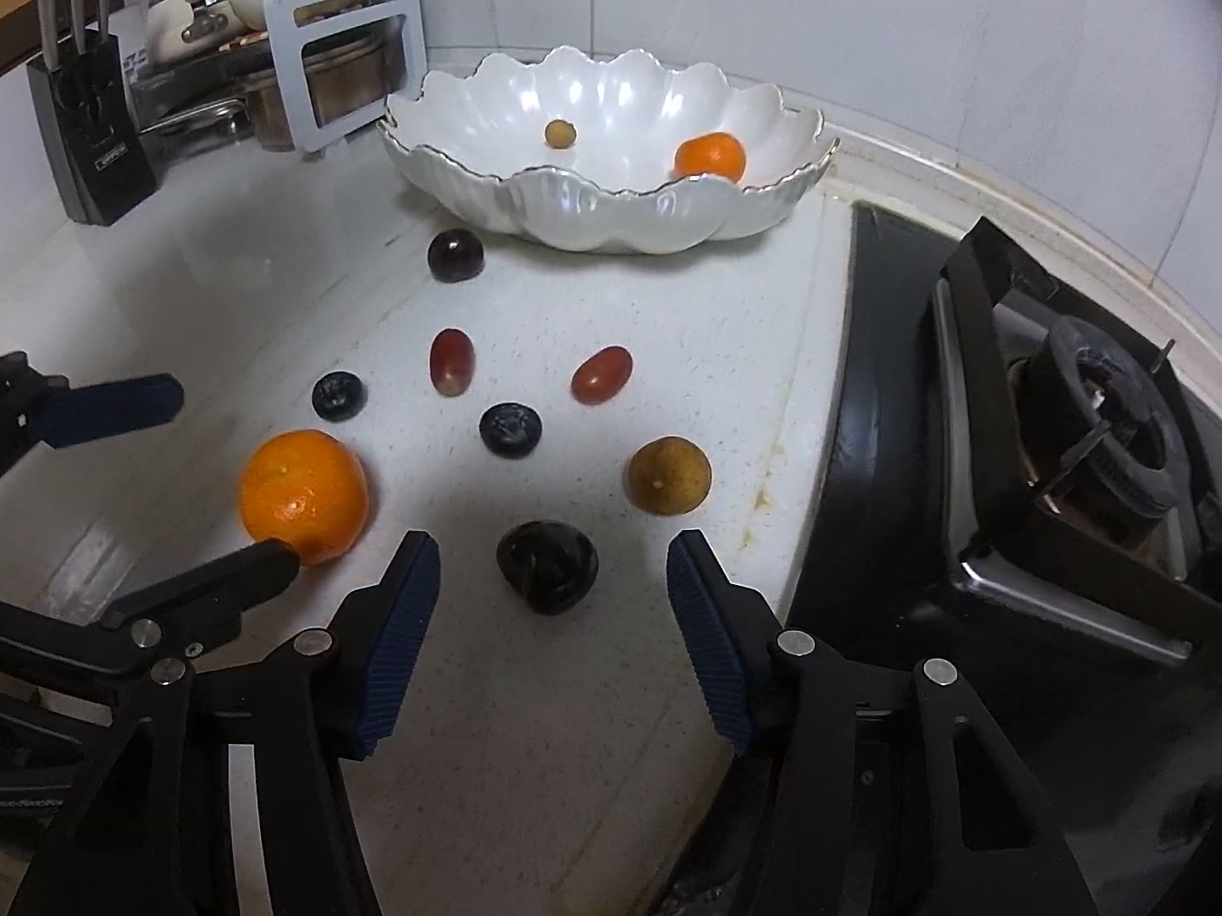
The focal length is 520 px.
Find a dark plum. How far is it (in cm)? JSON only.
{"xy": [548, 565], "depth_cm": 14.1}
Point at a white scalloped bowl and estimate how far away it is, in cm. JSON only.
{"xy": [605, 200], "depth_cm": 20.3}
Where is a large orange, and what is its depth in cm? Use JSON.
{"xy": [305, 496], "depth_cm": 14.4}
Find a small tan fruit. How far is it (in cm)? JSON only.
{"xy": [561, 134], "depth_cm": 35.2}
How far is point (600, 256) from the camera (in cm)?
27.7
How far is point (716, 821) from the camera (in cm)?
10.0
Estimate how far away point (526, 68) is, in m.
0.368
